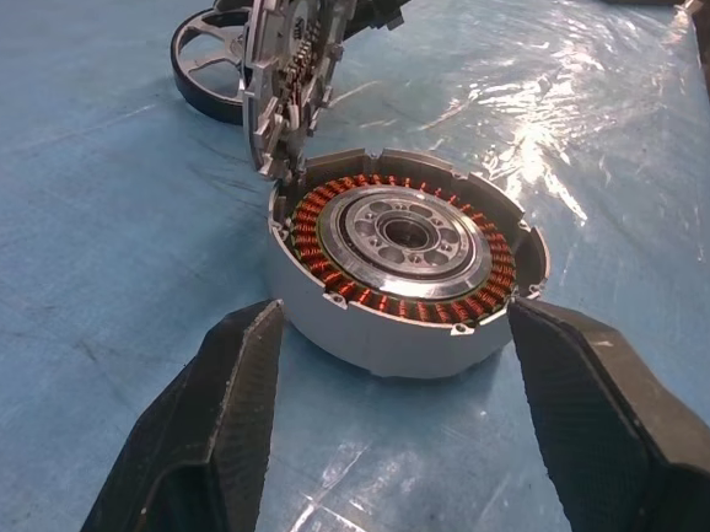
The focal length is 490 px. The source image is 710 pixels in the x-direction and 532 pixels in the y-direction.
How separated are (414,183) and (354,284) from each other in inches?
2.61

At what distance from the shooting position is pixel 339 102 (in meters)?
0.290

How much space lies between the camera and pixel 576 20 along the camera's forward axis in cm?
56.5

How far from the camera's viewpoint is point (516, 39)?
0.461m

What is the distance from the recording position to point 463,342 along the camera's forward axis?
0.135 m

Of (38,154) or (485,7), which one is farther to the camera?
(485,7)

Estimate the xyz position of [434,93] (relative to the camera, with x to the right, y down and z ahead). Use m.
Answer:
(0.054, -0.116, 0.329)

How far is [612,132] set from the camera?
33.8 cm

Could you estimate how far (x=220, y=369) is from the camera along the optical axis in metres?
0.074

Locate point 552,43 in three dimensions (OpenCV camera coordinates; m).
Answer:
(0.192, -0.217, 0.472)

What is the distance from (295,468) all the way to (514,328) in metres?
0.066

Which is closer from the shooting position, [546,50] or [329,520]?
[329,520]

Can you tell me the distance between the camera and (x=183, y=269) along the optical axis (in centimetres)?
16.9

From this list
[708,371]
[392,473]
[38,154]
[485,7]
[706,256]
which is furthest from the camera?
[485,7]

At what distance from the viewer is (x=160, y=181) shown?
0.205 meters

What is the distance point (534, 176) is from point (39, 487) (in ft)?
0.840

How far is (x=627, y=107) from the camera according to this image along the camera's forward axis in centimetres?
38.2

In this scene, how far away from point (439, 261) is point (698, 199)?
213 mm

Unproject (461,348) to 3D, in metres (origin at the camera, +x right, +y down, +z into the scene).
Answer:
(0.030, 0.023, 0.137)

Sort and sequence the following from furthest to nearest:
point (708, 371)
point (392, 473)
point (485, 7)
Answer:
point (485, 7) → point (708, 371) → point (392, 473)

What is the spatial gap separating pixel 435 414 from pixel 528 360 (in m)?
0.052

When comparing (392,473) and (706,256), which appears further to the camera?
(706,256)

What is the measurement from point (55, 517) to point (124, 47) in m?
0.286
